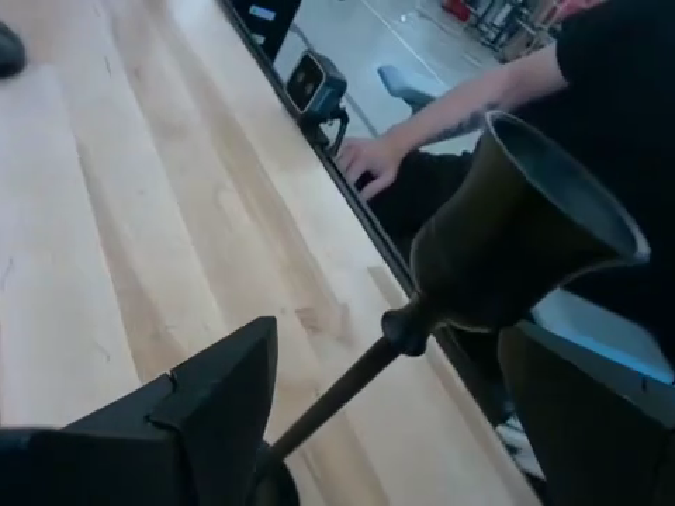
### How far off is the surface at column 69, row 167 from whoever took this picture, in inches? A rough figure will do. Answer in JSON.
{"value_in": 9}

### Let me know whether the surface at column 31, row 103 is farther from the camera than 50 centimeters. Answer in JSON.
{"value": false}

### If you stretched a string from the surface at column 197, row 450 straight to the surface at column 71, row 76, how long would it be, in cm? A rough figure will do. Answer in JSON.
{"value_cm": 28}

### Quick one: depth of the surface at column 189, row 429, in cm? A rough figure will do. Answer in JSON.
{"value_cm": 6}

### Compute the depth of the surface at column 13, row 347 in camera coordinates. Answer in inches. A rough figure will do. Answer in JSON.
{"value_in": 7}

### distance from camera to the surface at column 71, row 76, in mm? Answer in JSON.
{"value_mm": 272}

